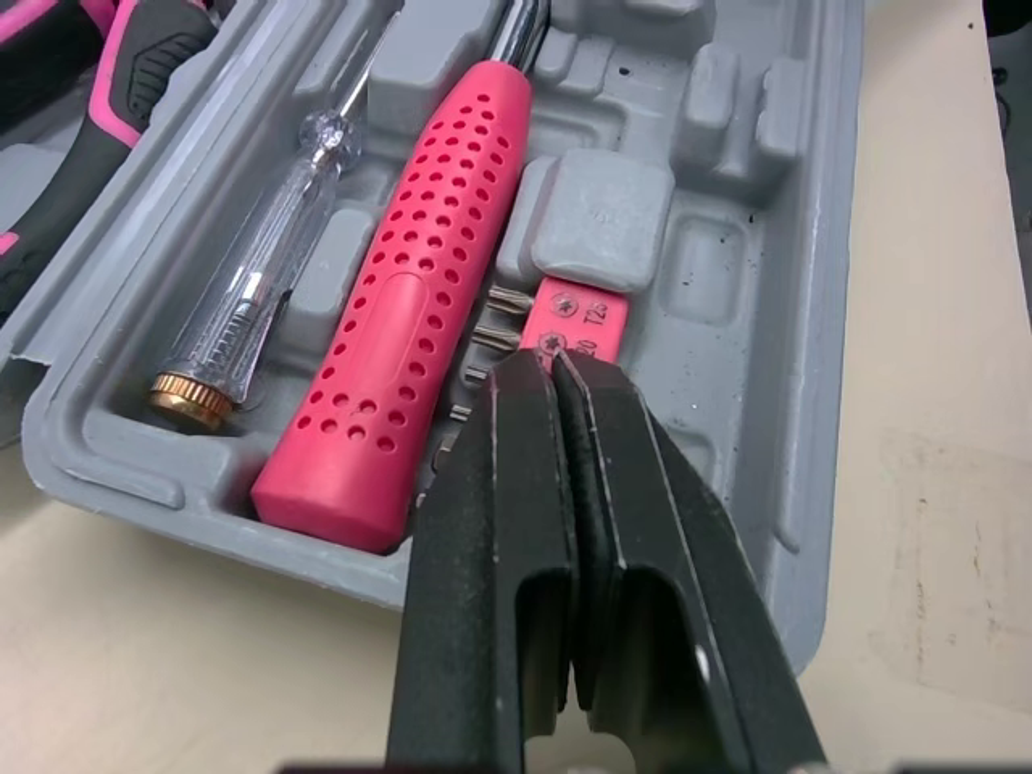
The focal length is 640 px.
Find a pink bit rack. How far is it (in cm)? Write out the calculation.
Pixel: (584, 321)
Edge pixels: (529, 311), (622, 331)
Size in the image = √((622 − 529)² + (331 − 311)²) = 95 px
True size ≈ 1.6 cm
Depth = focal length × true size ÷ size in the image = 640 × 1.6 ÷ 95 = 10.8 cm
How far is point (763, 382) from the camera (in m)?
0.11
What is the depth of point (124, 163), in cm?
11.7
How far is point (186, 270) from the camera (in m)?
0.11
